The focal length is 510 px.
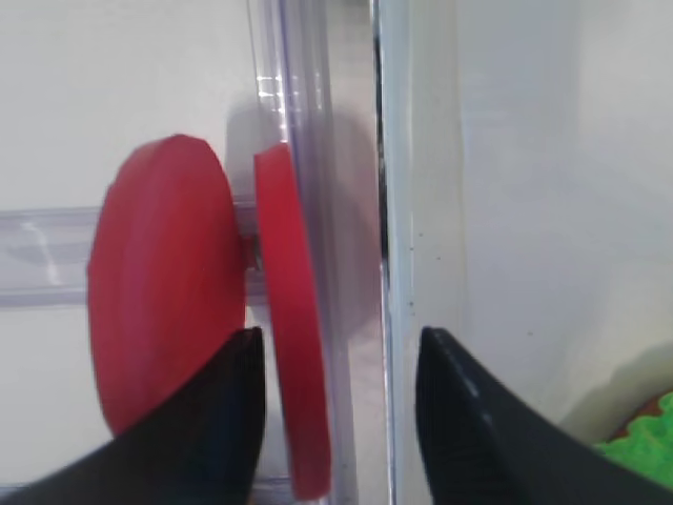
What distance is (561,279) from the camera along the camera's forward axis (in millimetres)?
170

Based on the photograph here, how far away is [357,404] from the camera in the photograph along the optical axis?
190mm

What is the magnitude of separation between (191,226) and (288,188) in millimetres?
31

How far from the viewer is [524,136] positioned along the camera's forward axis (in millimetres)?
156

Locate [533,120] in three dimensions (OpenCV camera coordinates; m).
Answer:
(0.059, -0.032, 0.155)

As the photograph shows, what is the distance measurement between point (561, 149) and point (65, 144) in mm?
154

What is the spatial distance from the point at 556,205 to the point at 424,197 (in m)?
0.041

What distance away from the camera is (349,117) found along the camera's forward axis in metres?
0.157

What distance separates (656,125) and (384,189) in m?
0.082

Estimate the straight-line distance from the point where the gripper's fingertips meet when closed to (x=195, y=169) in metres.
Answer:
0.055

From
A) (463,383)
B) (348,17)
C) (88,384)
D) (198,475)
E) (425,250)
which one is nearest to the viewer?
(198,475)

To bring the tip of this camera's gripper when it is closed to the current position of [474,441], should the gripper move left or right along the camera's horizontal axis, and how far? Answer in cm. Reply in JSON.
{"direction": "right", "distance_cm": 1.9}

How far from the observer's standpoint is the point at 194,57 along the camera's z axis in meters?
0.155

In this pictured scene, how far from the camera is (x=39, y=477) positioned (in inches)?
8.20

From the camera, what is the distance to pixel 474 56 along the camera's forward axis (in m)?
0.150

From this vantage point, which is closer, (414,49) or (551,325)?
(414,49)

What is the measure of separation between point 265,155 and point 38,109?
94mm

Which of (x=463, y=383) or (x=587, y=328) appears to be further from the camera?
(x=587, y=328)

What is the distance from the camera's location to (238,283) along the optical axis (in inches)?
6.17

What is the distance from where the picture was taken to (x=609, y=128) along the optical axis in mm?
154

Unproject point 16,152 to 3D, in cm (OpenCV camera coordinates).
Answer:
(-10.3, -2.5, 16.7)

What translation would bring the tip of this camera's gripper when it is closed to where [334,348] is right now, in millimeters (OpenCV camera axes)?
(-2, 15, 62)

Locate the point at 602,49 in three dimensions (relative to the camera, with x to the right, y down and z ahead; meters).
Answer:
(0.075, -0.051, 0.147)

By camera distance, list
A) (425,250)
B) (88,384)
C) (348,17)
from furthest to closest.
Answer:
1. (88,384)
2. (425,250)
3. (348,17)

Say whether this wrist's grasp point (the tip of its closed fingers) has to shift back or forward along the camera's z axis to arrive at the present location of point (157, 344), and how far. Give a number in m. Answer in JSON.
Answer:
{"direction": "back", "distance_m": 0.025}

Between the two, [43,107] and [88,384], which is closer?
[43,107]

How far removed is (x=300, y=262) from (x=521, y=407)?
44 millimetres
